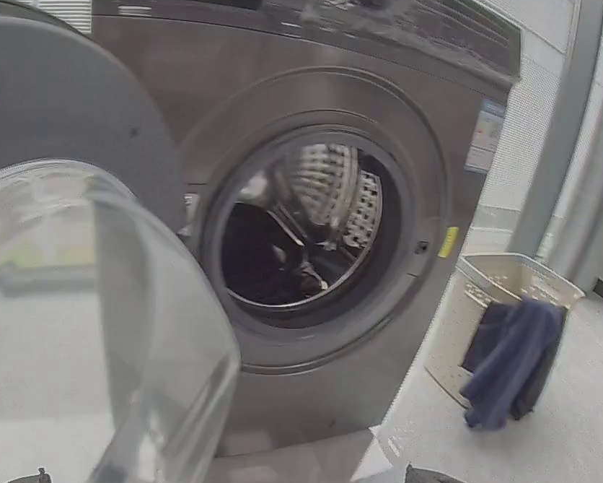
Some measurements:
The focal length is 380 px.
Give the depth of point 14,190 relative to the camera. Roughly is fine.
Looks like 6 inches.
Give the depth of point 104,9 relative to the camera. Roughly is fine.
Looks like 12 inches.
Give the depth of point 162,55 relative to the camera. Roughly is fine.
Looks like 13 inches.
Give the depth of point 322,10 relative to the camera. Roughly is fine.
Looks like 15 inches.
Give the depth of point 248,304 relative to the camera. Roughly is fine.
Looks like 23 inches.
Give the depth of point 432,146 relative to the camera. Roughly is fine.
Looks like 21 inches.
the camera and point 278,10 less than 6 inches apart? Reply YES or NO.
NO
